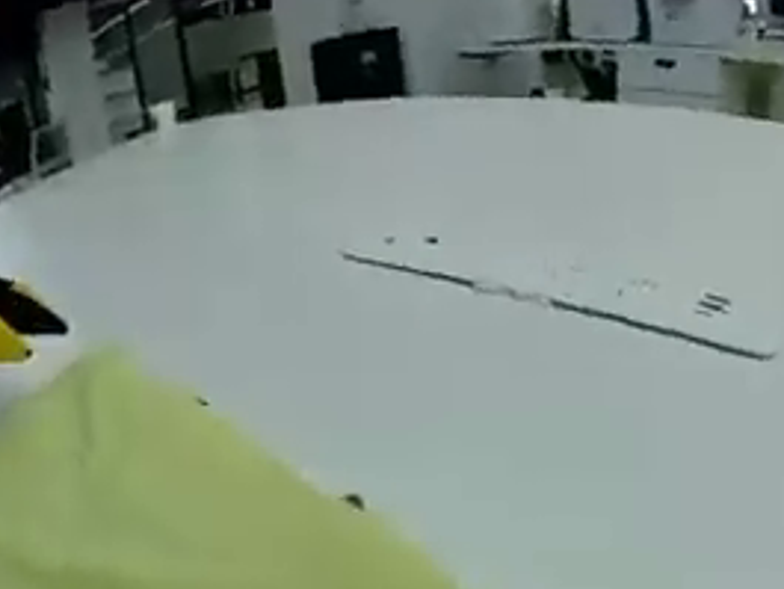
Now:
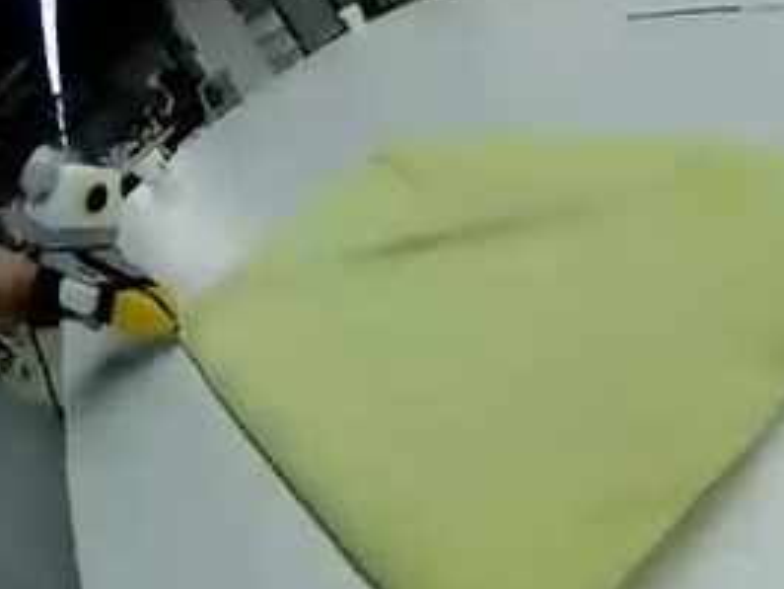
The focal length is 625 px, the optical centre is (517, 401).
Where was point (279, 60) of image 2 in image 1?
[120, 125]
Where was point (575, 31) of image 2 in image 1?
[288, 255]
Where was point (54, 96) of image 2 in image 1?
out of view
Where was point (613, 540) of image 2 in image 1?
out of view
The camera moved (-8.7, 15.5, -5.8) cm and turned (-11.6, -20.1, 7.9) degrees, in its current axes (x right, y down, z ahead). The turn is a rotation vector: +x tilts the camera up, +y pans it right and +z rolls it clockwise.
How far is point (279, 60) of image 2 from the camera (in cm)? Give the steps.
Same point in image 1: (120, 125)
Lens distortion: too large to triangulate
Depth ≈ 477.2 cm
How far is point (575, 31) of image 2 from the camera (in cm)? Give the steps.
Same point in image 1: (288, 255)
Lens distortion: too large to triangulate
Depth ≈ 49.5 cm
